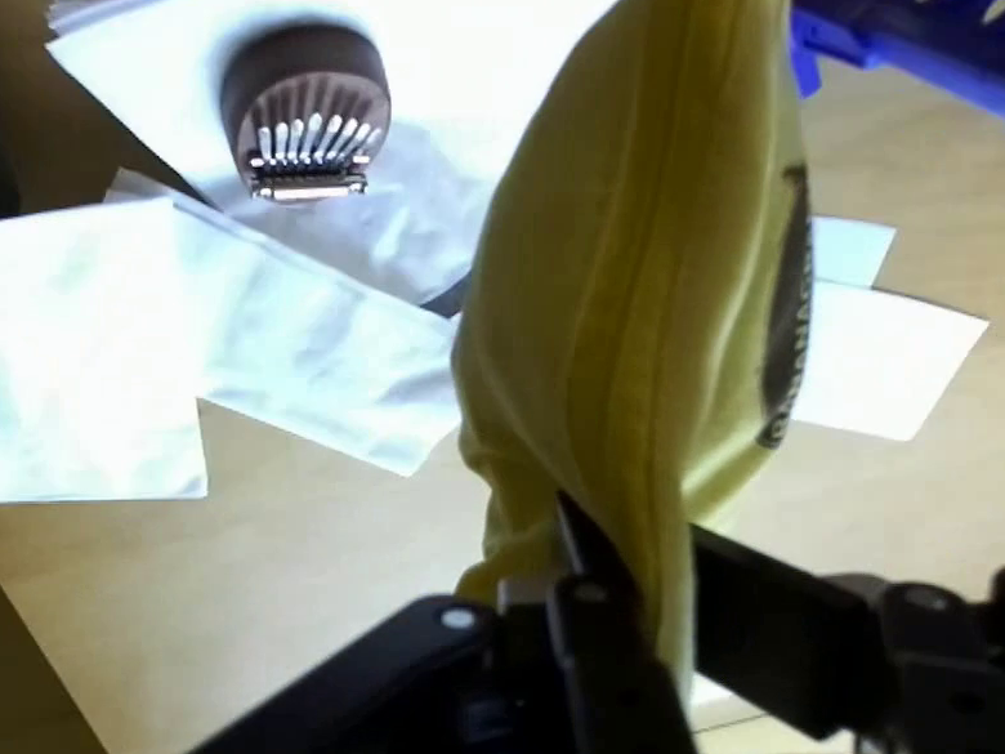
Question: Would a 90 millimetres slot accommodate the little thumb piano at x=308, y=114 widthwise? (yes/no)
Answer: yes

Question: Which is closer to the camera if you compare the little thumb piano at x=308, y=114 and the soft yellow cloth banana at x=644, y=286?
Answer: The soft yellow cloth banana is nearer the lens.

